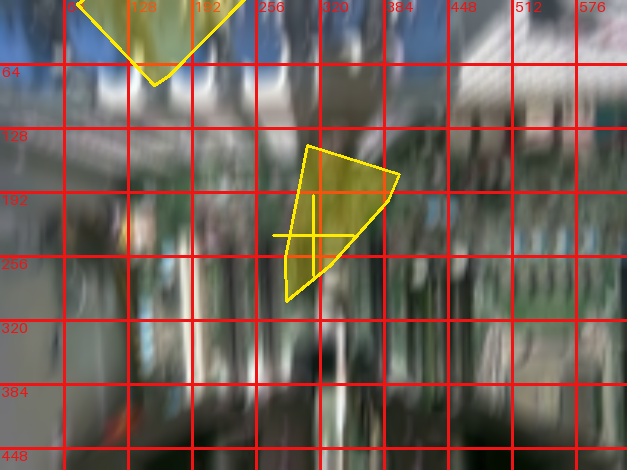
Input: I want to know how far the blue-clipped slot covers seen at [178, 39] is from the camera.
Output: ~9.2 cm
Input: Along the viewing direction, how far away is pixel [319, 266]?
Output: ~21.6 cm
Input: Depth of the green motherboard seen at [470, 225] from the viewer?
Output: ~21.6 cm
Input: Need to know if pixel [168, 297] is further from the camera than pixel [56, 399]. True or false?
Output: True
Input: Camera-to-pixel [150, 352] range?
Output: ~21.1 cm
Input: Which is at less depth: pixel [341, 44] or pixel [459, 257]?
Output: Pixel [341, 44]
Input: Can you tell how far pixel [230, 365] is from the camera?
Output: ~21.4 cm
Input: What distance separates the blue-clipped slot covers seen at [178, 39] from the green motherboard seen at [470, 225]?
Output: ~17.7 cm
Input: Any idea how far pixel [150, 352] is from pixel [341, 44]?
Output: ~18.5 cm
